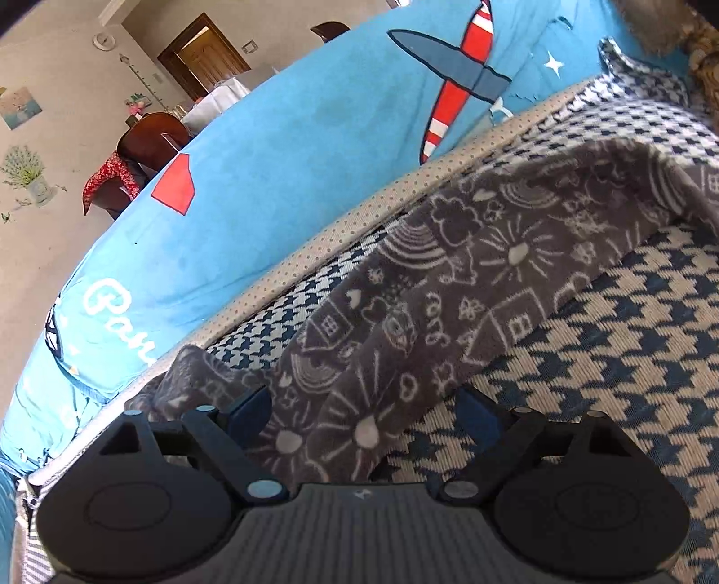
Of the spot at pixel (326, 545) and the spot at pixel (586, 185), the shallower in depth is the spot at pixel (326, 545).
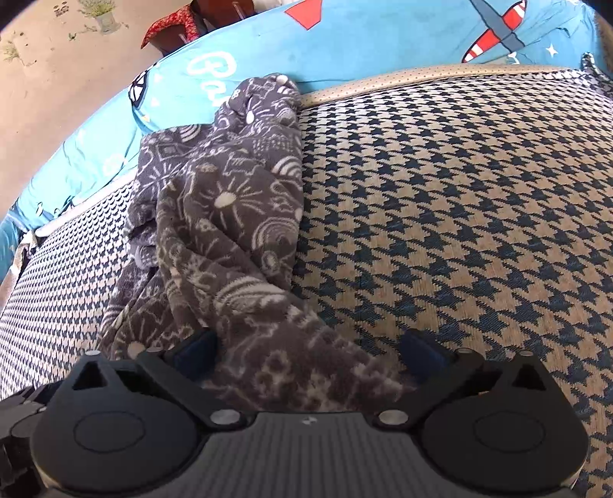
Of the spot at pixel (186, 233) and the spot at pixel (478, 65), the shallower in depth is the spot at pixel (186, 233).
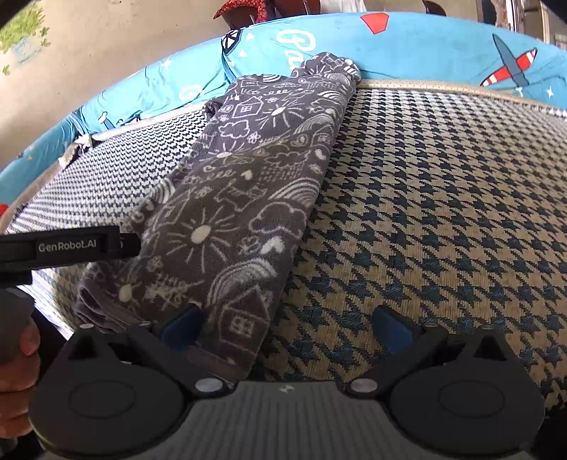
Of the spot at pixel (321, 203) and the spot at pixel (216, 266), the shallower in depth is the spot at pixel (216, 266).
